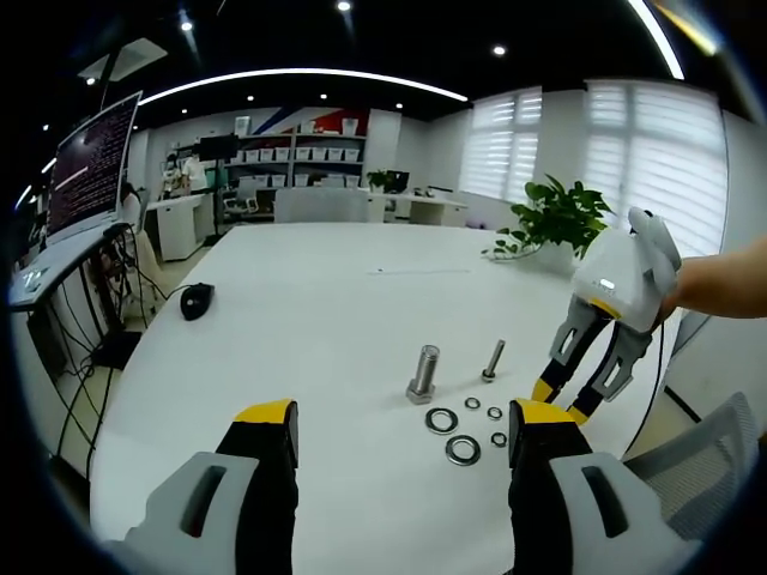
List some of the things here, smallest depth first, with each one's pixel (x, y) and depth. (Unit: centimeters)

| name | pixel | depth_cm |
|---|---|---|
| black computer mouse | [195, 300] | 33.4 |
| green potted plant | [557, 216] | 74.3 |
| white window blind | [500, 151] | 328.9 |
| white storage bin | [282, 153] | 426.2 |
| white storage bin | [302, 153] | 439.9 |
| white storage bin | [318, 153] | 450.7 |
| white storage bin | [349, 126] | 458.8 |

